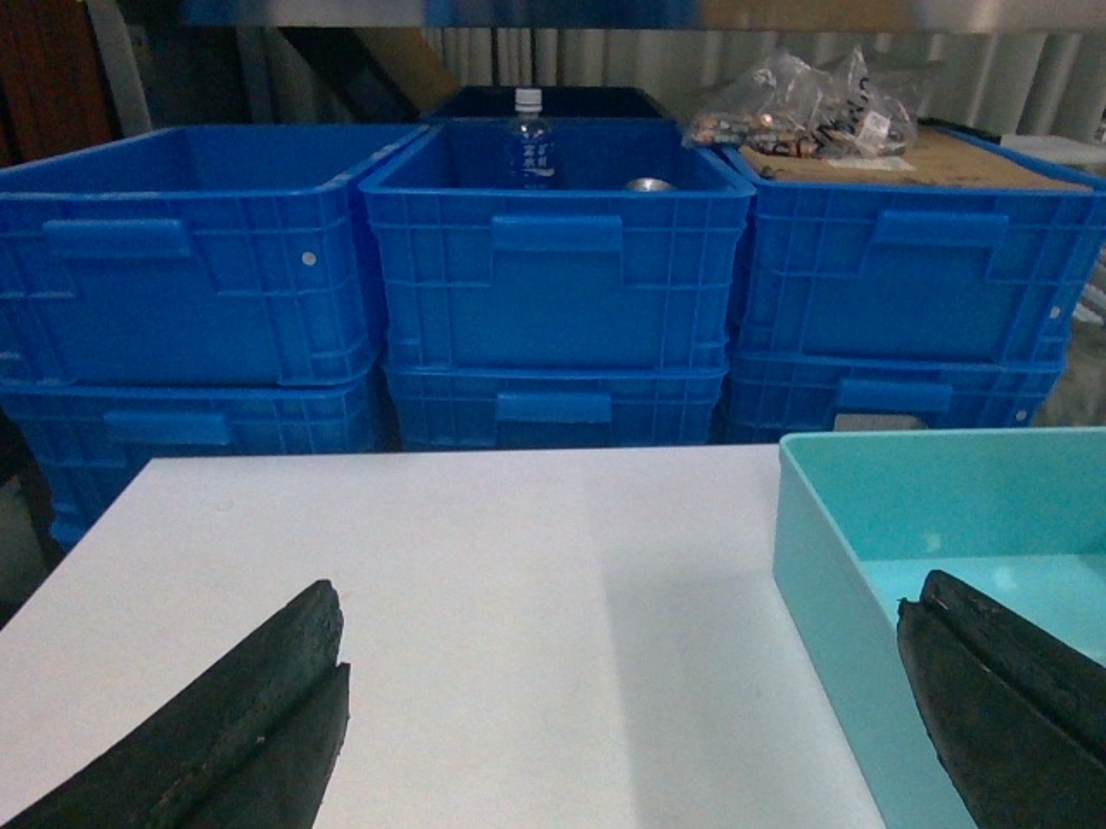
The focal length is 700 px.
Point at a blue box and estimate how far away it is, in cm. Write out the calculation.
Pixel: (581, 275)
Endpoints: (381, 245), (733, 245)
Apparent size = 733 - 381 = 352 px
True size ≈ 28.8 cm
Distance from the camera = focal length × true size / apparent size = 700 × 28.8 / 352 = 57.3 cm
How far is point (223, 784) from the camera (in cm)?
7.2
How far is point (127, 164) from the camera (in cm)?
72.6
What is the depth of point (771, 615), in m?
0.437
